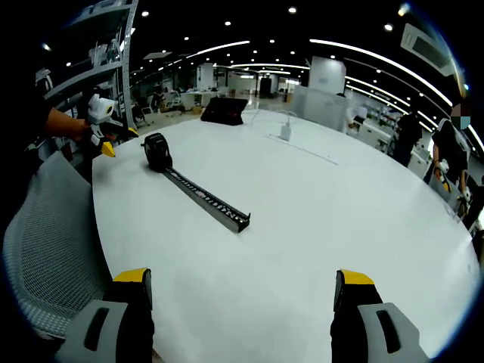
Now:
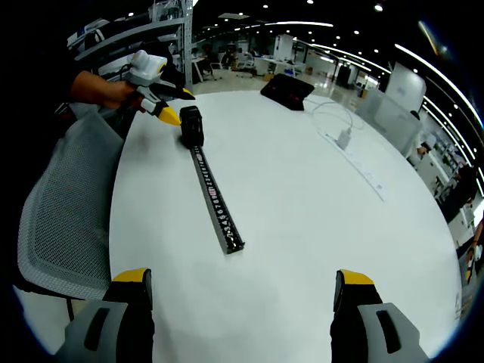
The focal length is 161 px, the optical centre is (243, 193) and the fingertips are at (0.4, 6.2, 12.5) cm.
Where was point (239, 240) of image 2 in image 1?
[243, 216]
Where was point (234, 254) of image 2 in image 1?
[244, 230]
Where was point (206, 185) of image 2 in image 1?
[191, 191]
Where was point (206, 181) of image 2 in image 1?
[190, 188]
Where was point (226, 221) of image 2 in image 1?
[225, 208]
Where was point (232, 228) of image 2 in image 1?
[232, 210]
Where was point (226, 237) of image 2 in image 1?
[231, 218]
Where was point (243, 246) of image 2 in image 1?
[248, 220]
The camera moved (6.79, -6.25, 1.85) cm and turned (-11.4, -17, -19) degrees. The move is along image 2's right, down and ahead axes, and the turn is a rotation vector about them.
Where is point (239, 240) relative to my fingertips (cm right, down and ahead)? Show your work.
In image 1: (243, 216)
Lens distortion: small
With the camera's turn undone = (243, 216) rotated by (11.4, 17, 19) degrees = (289, 191)
Parallax in x = 289 - 239 = 50 px
Pixels from centre = 289 - 243 = 46 px
Depth = (focal length * move right - pixels from centre * move ahead) / parallax = (161 * 6.79 - 46 * 1.85) / 50 = (1093.19 - 85.1) / 50 = 1008.09 / 50 = 20.2 cm
Right of the camera ≈ -0.5 cm
Down from the camera ≈ 6.2 cm
Offset = (right, down, depth) - fingertips = (-0.5, 6.2, 20.2) - (0.4, 6.2, 12.5) = (-0.9, 0.0, 7.7) cm
Would closing now pinch that exact spot? no
